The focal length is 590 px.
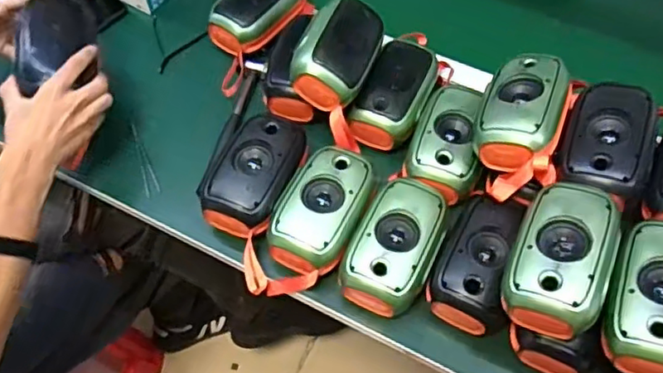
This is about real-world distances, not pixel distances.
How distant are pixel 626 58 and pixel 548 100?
795 mm

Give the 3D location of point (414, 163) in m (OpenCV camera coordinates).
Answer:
(0.104, -0.029, 0.740)

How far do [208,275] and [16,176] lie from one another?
0.45 m

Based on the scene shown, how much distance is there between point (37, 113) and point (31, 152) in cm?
5.3

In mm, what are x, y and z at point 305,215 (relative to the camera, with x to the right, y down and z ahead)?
(-31, 35, 701)

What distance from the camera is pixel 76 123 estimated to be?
2.322 feet

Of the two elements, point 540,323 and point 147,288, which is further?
point 147,288

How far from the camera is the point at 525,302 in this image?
0.60 meters

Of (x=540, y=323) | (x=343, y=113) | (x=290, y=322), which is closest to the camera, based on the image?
(x=540, y=323)

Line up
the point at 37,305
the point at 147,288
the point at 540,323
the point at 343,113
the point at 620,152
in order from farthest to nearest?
the point at 147,288 → the point at 37,305 → the point at 343,113 → the point at 620,152 → the point at 540,323

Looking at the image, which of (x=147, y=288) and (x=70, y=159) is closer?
(x=70, y=159)

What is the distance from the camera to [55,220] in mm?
858

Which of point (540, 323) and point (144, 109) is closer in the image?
point (540, 323)

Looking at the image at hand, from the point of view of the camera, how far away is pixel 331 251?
27.03 inches

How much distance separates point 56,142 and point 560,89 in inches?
23.60

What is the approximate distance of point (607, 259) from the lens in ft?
1.95

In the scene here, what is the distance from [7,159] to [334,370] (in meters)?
0.96

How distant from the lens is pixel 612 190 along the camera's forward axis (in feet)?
2.18

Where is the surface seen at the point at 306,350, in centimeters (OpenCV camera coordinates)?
(-6.2, 39.9, 144.3)

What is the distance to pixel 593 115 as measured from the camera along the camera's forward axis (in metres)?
0.70

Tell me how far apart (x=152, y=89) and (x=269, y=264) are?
0.33 meters

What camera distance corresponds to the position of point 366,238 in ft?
2.22

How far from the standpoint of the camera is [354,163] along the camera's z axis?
0.74m
